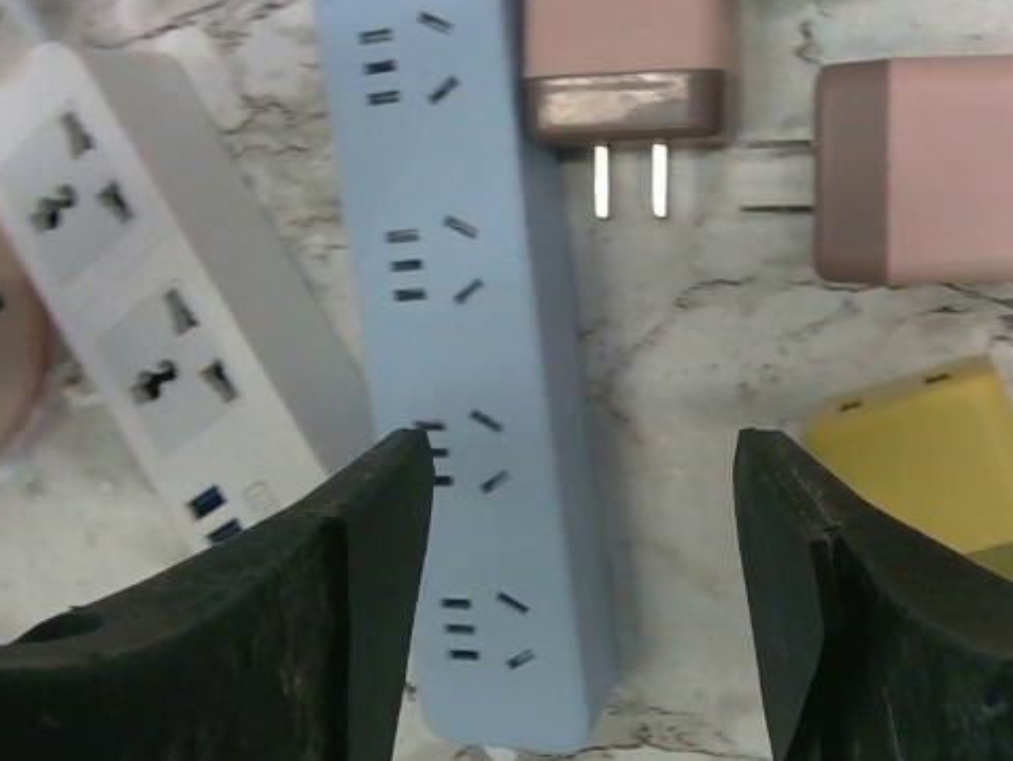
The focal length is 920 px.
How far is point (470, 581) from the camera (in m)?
0.208
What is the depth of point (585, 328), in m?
0.219
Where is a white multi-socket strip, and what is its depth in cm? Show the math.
Location: (160, 266)
Opposite edges: (63, 335), (267, 216)
Size in the image = sqrt((267 - 63)^2 + (335 - 216)^2) = 236 px
Physical size ≈ 5.8 cm
Distance = focal length * physical size / size in the image = 920 * 5.8 / 236 = 22.6 cm
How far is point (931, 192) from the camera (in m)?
0.166
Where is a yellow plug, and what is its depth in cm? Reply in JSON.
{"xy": [916, 441], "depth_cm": 17.5}
